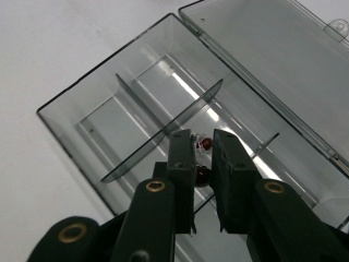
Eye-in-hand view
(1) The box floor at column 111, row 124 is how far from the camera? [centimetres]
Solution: About 20 centimetres.
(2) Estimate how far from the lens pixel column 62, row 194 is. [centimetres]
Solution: About 19 centimetres.
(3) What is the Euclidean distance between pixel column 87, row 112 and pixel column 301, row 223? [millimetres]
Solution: About 183 millimetres.
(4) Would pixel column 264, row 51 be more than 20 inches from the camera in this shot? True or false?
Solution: False.
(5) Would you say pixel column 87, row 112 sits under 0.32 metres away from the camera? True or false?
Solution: True.
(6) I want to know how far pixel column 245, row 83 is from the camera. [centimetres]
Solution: About 16 centimetres.
